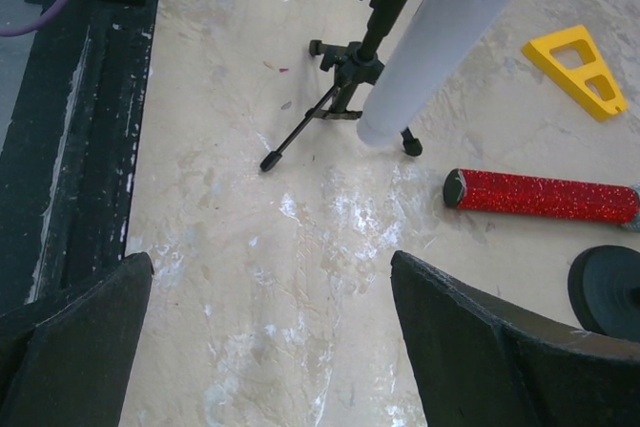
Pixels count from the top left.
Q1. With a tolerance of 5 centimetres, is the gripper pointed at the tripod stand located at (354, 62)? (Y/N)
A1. N

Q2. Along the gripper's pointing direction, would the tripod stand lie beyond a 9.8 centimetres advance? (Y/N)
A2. Y

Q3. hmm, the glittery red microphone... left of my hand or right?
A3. Right

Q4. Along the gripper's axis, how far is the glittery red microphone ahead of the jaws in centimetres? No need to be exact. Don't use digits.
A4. Nineteen centimetres

